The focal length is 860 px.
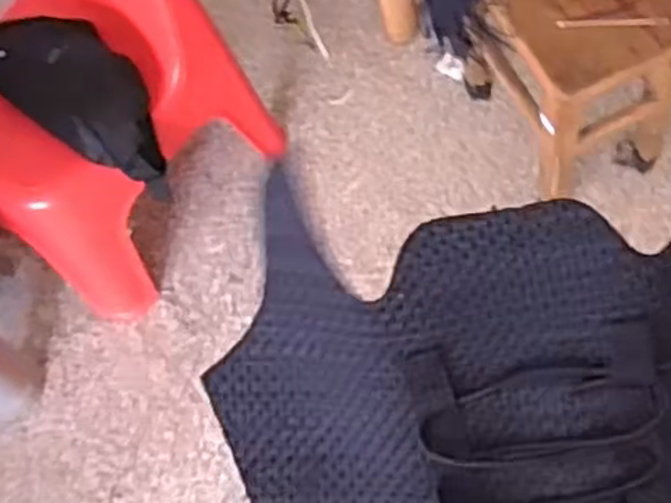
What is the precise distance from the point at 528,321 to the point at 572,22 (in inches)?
35.93

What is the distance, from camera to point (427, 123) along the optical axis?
59.13 inches

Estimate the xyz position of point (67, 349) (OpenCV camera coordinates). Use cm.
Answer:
(-38.8, 13.7, 143.3)

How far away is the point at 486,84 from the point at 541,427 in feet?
4.169

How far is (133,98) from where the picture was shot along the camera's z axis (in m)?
1.213

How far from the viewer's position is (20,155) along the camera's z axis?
1207 mm

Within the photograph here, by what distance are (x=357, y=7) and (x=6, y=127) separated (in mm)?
681

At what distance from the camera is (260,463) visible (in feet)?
0.987

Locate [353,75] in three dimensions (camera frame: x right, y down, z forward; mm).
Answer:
(36, -321, 1558)

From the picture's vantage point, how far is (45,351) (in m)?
1.426

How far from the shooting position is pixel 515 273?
0.253 meters

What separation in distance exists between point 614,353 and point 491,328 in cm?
3.7

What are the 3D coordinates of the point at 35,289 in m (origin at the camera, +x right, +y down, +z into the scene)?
(-0.459, 0.049, 1.500)

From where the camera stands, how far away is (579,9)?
3.515ft

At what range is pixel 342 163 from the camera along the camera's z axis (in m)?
1.500

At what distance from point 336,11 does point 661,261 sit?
145.5 cm

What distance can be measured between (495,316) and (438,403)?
0.107 ft

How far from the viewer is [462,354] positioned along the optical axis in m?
0.265
